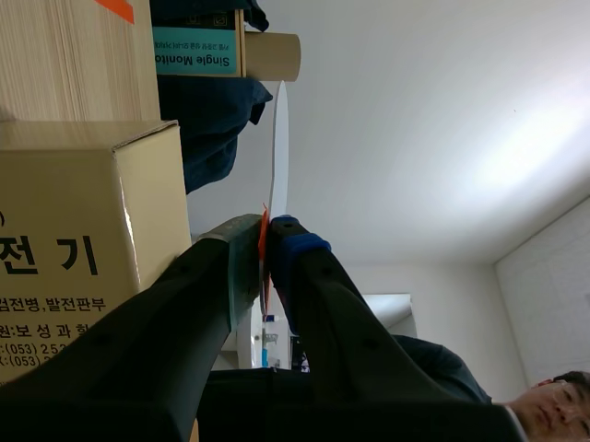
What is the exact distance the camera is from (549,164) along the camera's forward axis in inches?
57.92

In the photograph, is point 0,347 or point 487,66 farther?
point 487,66

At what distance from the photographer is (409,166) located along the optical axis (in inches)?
59.61

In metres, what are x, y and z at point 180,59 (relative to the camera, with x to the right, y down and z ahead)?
(-0.184, -0.243, 0.545)

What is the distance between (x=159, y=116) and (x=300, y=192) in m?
1.245

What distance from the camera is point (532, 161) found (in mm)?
1457

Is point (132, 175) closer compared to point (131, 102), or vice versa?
point (132, 175)

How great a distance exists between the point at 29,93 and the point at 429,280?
2508mm

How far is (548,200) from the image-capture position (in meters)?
1.705

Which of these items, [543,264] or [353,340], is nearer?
[353,340]

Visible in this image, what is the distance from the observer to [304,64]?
1.087 m

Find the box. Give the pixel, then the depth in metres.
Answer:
(83, 230), 0.161 metres

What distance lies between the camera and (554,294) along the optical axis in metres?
1.907

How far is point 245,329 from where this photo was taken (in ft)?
6.773

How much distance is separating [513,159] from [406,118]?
53.6 cm

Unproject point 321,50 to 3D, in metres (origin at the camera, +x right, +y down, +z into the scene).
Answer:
(0.059, -0.491, 1.044)

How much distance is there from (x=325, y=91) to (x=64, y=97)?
0.984 meters

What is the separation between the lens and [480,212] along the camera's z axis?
5.989 feet

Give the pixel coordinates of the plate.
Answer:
(278, 148)
